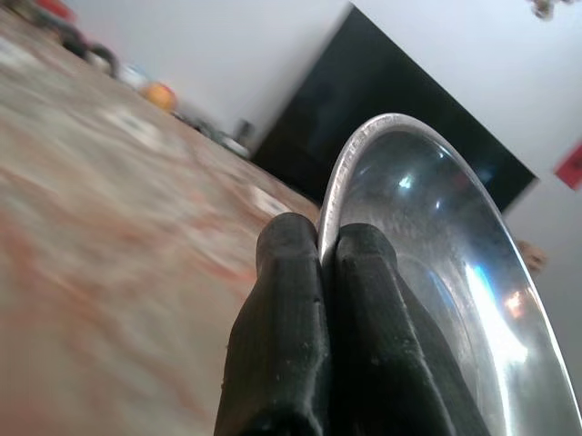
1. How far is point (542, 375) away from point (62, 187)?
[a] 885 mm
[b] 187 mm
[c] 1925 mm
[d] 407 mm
d
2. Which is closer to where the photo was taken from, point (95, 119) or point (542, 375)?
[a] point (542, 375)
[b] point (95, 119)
a
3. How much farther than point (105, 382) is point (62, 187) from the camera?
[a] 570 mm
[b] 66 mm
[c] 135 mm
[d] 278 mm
c
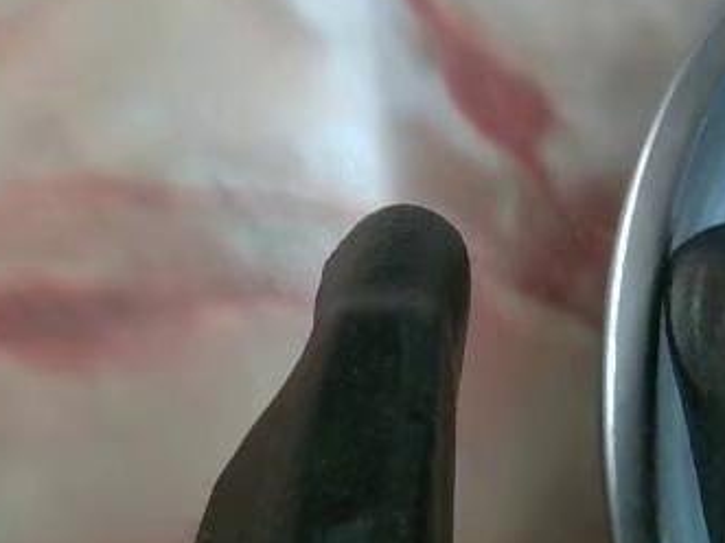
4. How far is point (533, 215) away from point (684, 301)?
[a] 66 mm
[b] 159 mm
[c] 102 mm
a
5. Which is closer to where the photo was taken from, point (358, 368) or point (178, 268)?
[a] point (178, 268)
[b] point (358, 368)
b
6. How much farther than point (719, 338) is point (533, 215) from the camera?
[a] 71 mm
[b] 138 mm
a
